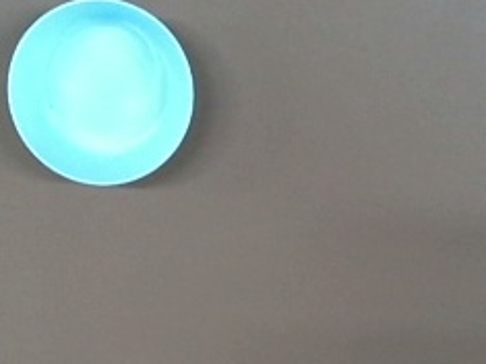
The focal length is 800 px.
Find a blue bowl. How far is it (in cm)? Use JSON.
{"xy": [98, 69], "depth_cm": 55.3}
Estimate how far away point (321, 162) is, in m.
0.582
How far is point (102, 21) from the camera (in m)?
0.533
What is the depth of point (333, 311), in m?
0.616
